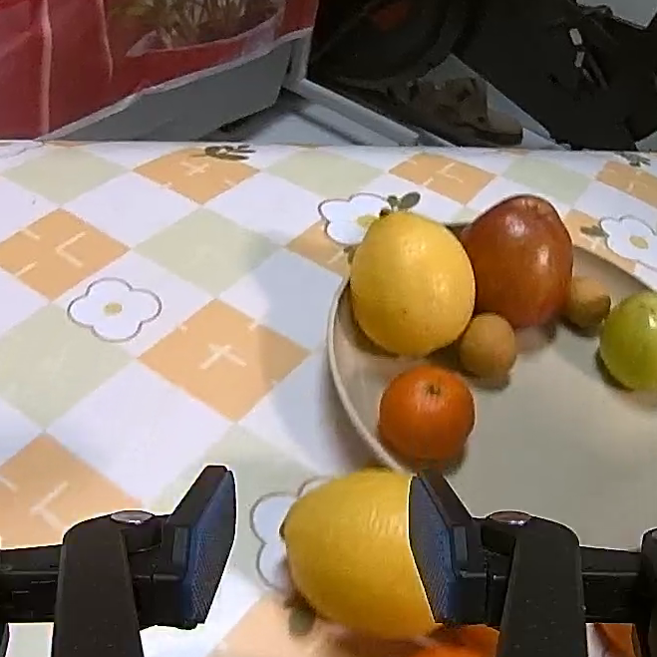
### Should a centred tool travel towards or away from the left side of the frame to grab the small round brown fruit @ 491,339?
Away from.

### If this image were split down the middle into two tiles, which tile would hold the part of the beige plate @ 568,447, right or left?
Right.

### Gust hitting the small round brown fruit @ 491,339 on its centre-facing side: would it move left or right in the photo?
Right.

